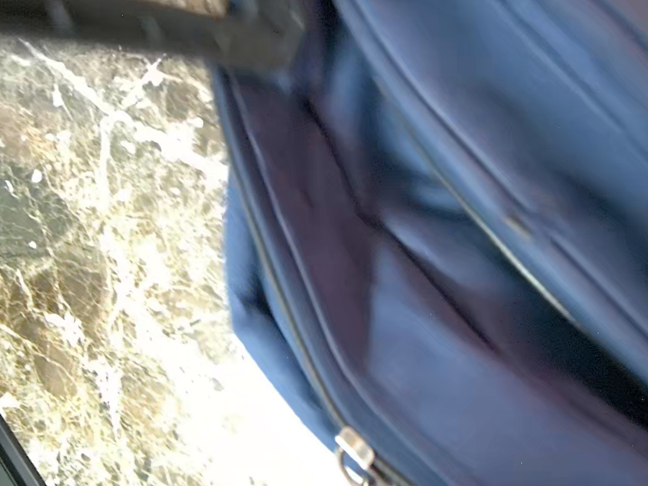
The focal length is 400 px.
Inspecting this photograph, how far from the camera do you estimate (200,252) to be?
0.194 meters

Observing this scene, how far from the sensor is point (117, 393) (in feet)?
0.705

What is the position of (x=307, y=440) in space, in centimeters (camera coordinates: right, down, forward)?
(-0.7, 8.0, 16.5)

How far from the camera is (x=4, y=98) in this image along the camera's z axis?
0.859 ft

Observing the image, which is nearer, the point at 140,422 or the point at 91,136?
the point at 140,422

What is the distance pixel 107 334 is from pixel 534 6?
229 mm

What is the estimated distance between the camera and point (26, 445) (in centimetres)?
24.7

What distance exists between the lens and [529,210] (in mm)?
67

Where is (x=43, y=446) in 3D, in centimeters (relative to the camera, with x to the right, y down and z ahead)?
(-16.7, 11.5, 24.1)

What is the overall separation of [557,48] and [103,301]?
0.228 metres

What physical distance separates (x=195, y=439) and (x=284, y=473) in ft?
0.165

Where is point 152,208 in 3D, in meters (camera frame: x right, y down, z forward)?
(-0.084, -0.015, 0.208)

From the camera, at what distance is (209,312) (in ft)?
0.624

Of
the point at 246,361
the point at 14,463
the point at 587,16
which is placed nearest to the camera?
the point at 587,16

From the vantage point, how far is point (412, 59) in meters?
0.078

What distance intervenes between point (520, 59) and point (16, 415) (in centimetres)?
31.5

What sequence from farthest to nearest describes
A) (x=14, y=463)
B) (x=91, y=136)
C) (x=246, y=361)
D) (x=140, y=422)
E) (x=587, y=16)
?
(x=14, y=463) > (x=91, y=136) > (x=140, y=422) > (x=246, y=361) > (x=587, y=16)

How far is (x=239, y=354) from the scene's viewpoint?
7.15 inches

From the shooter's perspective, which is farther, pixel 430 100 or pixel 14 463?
pixel 14 463

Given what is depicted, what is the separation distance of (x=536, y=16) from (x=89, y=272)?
0.233 metres

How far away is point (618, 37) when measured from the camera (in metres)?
0.064

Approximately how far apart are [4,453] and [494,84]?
332 millimetres

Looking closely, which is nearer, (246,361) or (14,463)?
(246,361)
